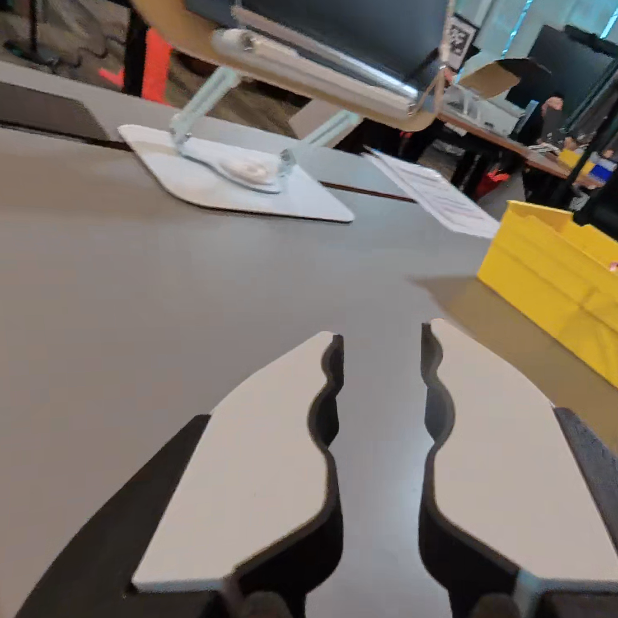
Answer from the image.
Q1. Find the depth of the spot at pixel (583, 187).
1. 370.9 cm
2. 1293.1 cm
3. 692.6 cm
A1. 1

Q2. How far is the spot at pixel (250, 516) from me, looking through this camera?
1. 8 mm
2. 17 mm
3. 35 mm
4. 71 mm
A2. 4

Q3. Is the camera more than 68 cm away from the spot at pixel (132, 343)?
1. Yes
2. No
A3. 2

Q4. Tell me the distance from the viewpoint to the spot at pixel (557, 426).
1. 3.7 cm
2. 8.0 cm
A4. 2

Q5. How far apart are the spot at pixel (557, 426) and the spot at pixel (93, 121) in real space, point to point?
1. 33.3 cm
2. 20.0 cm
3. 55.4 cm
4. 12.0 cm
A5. 3

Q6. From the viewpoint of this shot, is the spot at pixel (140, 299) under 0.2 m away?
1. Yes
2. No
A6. 2

